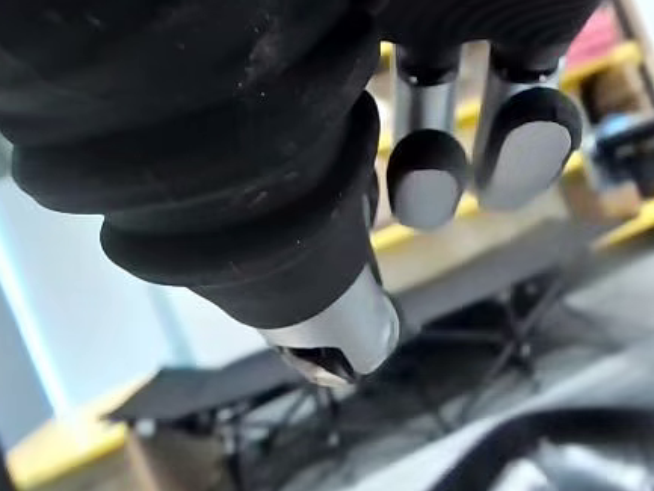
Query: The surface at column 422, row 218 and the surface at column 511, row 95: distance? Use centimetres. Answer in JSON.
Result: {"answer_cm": 4}
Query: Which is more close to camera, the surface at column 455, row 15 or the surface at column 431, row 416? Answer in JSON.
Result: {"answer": "surface at column 455, row 15"}
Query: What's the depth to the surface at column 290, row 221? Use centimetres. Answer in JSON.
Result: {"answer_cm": 8}
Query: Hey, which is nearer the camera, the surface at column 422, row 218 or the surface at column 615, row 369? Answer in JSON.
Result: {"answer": "surface at column 422, row 218"}
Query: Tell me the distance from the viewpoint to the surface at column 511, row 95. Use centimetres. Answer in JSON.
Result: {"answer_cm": 10}
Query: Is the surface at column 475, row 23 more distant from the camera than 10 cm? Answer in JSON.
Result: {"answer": false}
